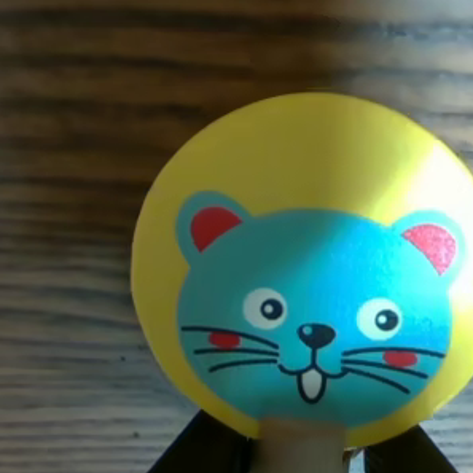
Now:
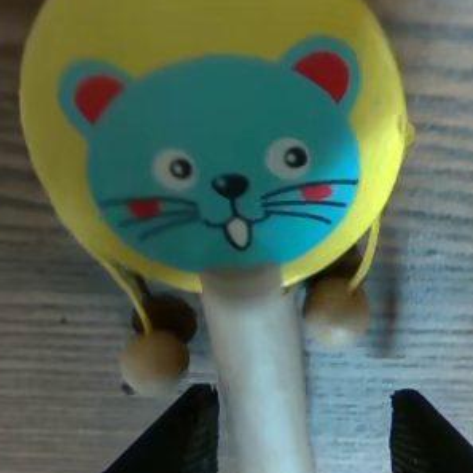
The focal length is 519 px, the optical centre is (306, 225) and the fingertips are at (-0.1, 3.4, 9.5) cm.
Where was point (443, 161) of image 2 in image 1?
out of view
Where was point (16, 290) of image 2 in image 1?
[91, 406]
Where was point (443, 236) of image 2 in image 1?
out of view
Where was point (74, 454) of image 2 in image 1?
out of view
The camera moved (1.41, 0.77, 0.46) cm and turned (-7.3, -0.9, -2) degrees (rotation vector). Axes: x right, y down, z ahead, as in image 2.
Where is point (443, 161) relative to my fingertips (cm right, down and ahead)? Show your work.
In image 1: out of view, so can't triangulate
Estimated depth ≈ 8.0 cm
Right of the camera = (x - centre x) * depth / focal length = (443 - 306) * 8.0 / 519 = 2.1 cm
Down from the camera = (y - centre y) * depth / focal length = (161 - 225) * 8.0 / 519 = -1.0 cm
Offset = (right, down, depth) - fingertips = (2.1, -1.0, 8.0) - (-0.1, 3.4, 9.5) = (2.2, -4.4, -1.5) cm
Would the fingertips close on that exact spot? no
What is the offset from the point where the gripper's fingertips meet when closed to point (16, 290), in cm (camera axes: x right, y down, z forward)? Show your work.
In image 1: (91, 406)
Lens distortion: small
Without the rotation = (91, 406) rotated by (7.3, 0.9, 2) degrees = (103, 327)
Disparity in x = 103 - 16 = 87 px
Pixels from centre = 103 - 306 = -203 px
Depth = (focal length * move right - pixels from centre * move ahead) / disparity = (519 * 1.41 - (-203) * 0.46) / 87 = (731.79 - (-93.38)) / 87 = 825.17 / 87 = 9.5 cm
Right of the camera = (x - centre x) * depth / focal length = (16 - 306) * 9.5 / 519 = -5.3 cm
Down from the camera = (y - centre y) * depth / focal length = (290 - 225) * 9.5 / 519 = 1.2 cm
Offset = (right, down, depth) - fingertips = (-5.3, 1.2, 9.5) - (-0.1, 3.4, 9.5) = (-5.2, -2.2, 0.0) cm
Would the fingertips close on that exact spot? no
